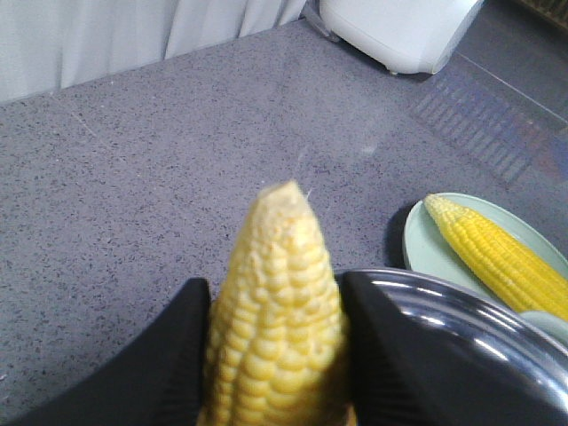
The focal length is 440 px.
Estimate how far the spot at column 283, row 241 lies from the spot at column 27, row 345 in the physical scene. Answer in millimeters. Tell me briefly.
Best guess: 231 mm.
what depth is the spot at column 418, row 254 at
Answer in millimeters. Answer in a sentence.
It's roughly 392 mm from the lens.
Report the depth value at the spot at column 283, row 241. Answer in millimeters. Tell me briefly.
Maybe 84 mm.
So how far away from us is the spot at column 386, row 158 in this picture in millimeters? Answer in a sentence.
That's 498 mm.
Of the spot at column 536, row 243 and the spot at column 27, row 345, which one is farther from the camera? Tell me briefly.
The spot at column 536, row 243, by depth.
